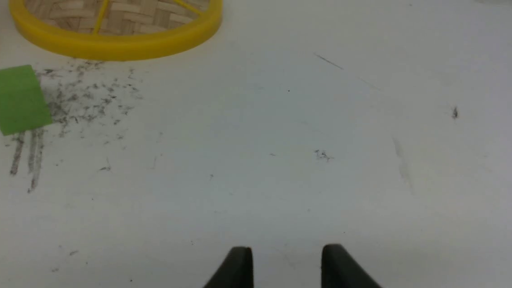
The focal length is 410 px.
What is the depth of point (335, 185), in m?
0.294
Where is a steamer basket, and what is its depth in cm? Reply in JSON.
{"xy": [97, 30], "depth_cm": 38.2}
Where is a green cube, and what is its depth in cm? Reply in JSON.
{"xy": [11, 84], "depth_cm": 28.9}
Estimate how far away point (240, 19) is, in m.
0.473
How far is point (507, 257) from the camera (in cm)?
26.2
